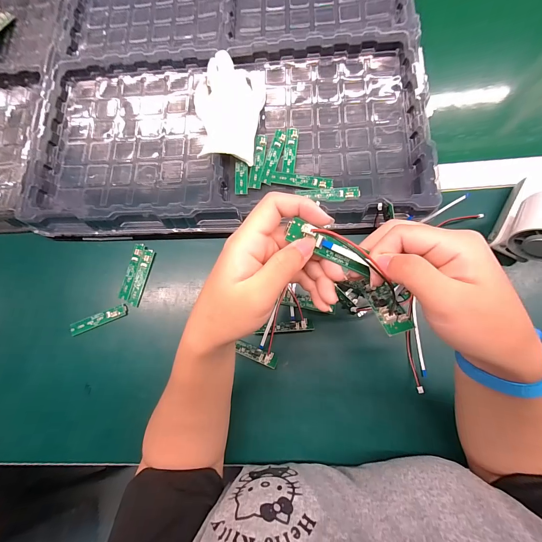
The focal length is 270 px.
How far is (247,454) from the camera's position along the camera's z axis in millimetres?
331

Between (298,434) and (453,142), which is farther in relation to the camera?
(453,142)

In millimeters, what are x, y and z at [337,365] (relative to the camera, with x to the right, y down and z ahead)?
(89, 127, 364)

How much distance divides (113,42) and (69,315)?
1.510 feet

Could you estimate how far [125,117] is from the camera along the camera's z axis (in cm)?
42.3

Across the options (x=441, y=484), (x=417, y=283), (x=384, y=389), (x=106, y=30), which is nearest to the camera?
(x=417, y=283)

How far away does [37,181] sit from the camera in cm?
38.7

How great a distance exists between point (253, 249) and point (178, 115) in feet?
1.180

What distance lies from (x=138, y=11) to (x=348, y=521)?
0.758 m

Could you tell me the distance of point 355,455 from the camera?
335 mm

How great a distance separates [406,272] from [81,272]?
490mm

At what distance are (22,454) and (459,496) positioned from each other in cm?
50.7

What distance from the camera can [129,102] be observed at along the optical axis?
0.426m

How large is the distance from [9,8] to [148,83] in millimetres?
398

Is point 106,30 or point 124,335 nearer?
point 124,335

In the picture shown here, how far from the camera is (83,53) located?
1.443ft

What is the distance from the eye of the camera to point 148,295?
398mm

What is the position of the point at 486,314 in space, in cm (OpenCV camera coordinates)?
(11.6, 2.4, 14.6)

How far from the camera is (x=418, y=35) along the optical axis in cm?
37.4

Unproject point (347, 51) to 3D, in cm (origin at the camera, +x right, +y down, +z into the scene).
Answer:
(11.4, -32.5, 40.1)

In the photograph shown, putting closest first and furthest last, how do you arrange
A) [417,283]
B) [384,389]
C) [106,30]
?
[417,283] → [384,389] → [106,30]

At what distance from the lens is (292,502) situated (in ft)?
0.764

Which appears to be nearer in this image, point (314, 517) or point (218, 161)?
point (314, 517)
